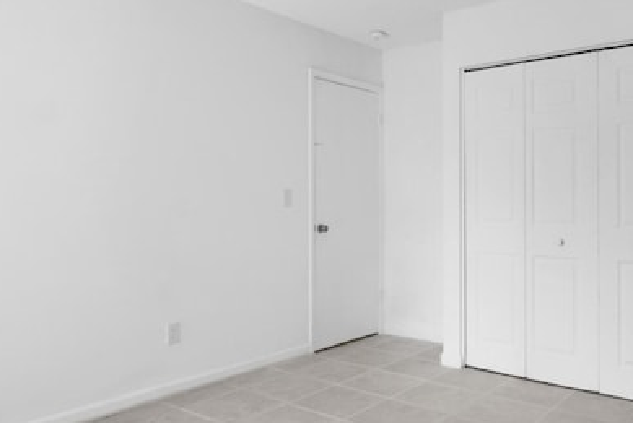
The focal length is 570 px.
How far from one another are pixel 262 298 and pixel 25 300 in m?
1.50

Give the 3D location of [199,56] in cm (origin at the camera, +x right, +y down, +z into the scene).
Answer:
(-72, -98, 369)

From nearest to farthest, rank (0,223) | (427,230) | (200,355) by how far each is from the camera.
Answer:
(0,223) → (200,355) → (427,230)

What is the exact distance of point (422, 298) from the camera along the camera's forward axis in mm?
4703

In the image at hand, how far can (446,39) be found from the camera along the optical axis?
3.88m

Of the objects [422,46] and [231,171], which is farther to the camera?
[422,46]

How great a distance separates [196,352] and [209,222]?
32.1 inches

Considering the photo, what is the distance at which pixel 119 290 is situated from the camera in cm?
336

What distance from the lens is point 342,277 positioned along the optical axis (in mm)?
4647

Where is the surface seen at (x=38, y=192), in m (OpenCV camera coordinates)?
(-1.36, -0.10, 3.04)

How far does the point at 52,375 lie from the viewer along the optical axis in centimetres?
311

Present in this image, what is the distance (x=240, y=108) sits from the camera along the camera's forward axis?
391cm

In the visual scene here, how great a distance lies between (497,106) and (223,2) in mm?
1915

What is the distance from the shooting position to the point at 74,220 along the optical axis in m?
3.17

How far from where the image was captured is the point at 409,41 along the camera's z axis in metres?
4.65

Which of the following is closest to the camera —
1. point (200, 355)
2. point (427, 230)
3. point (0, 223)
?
point (0, 223)

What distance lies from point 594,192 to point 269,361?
8.08ft

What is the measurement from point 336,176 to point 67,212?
2.04 m

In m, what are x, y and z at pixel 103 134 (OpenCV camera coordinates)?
(-1.14, -0.42, 3.28)

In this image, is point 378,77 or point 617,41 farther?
point 378,77

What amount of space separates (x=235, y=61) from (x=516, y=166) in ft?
6.51

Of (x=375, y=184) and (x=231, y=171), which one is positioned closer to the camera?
(x=231, y=171)

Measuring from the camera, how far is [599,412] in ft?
9.74
